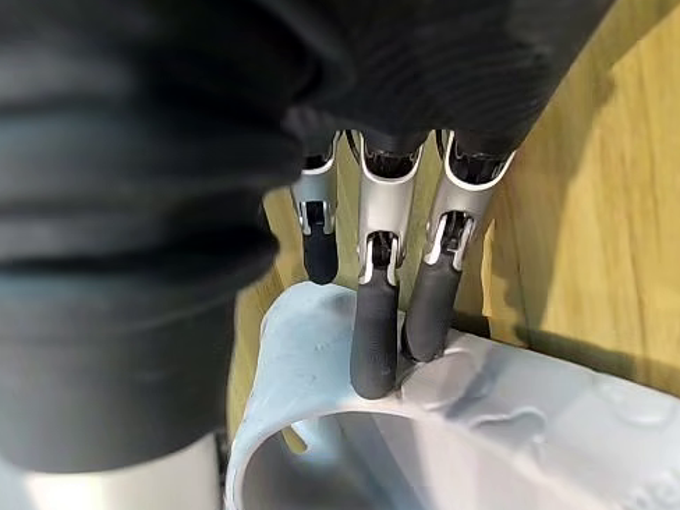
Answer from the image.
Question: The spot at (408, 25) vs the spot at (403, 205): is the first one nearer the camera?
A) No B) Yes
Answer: B

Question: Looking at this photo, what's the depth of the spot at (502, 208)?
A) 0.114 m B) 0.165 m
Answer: A

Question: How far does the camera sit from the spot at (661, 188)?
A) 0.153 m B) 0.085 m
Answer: B

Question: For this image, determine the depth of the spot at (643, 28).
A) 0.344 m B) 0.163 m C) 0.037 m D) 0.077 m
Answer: D

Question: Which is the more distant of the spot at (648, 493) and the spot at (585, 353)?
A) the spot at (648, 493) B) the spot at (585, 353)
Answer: B

